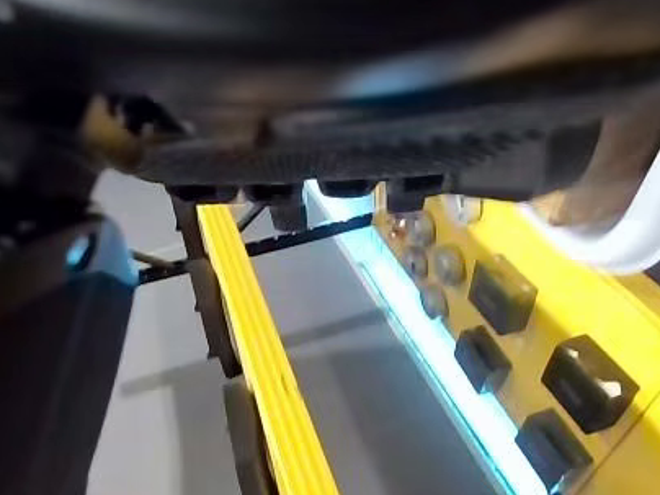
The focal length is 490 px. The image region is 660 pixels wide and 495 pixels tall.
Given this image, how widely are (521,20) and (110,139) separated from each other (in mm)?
47

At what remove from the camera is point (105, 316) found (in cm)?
7.3

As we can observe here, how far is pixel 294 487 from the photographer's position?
0.458 metres

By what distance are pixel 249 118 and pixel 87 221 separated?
0.026 metres

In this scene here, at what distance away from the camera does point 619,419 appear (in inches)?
30.87

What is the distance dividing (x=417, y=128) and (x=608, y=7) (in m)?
0.021

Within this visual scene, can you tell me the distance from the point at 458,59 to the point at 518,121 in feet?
0.043

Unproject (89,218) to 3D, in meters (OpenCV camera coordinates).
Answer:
(-0.033, -0.004, 0.064)

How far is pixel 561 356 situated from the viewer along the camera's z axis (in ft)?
2.666

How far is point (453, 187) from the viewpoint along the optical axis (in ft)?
0.427

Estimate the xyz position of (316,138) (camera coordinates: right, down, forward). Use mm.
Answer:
(-2, -14, 65)

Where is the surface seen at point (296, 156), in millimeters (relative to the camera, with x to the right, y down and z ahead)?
(-5, -13, 69)

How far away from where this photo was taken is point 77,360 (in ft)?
0.222

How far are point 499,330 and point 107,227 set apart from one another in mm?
960

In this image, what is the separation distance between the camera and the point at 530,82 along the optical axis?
2.23 inches

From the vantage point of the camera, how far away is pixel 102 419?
83 millimetres

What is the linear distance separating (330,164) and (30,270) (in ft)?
0.137

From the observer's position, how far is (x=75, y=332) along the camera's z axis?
0.065m
